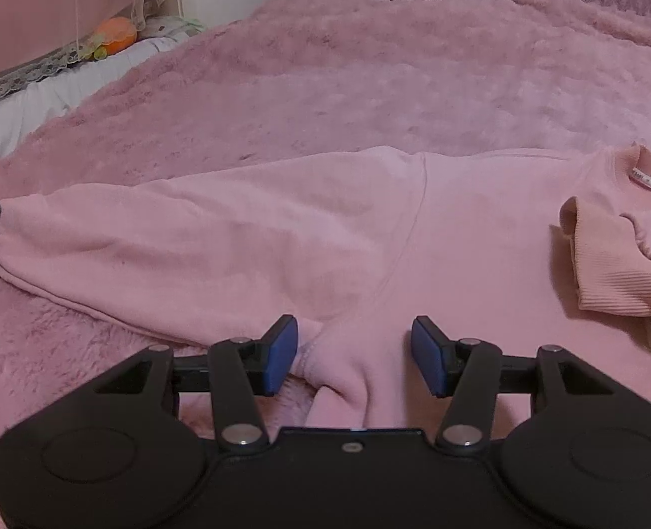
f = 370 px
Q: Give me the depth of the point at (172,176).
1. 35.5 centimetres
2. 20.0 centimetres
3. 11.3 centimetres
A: 1. 35.5 centimetres
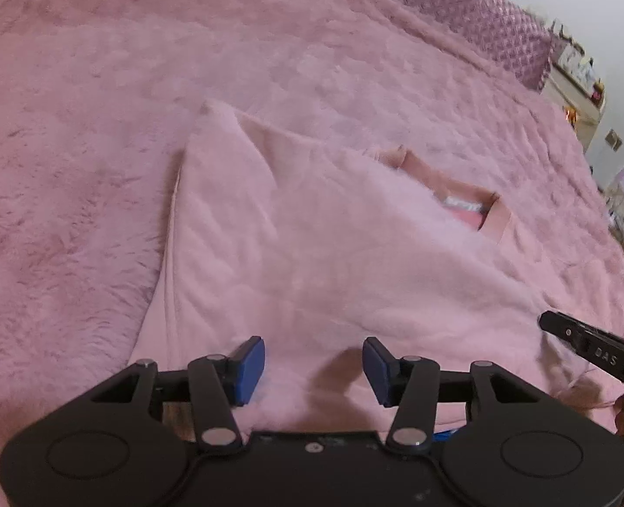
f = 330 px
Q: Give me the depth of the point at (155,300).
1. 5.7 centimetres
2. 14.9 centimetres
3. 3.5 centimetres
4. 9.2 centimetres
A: 2. 14.9 centimetres
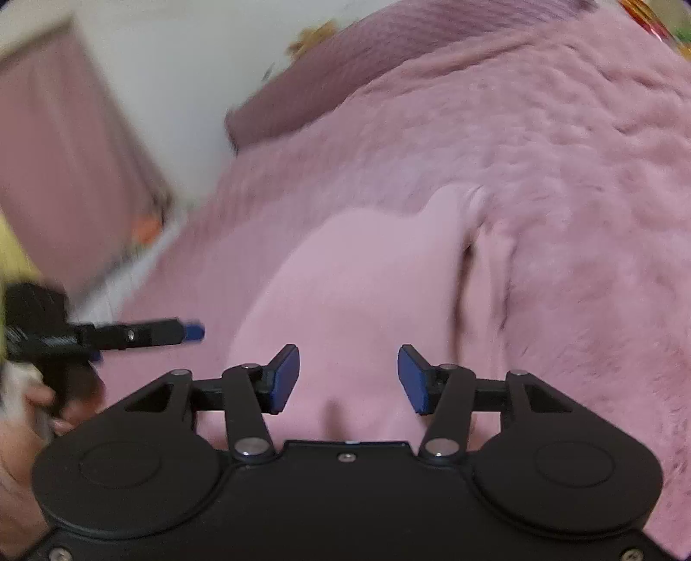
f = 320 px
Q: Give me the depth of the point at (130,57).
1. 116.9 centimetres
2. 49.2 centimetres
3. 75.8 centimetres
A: 1. 116.9 centimetres
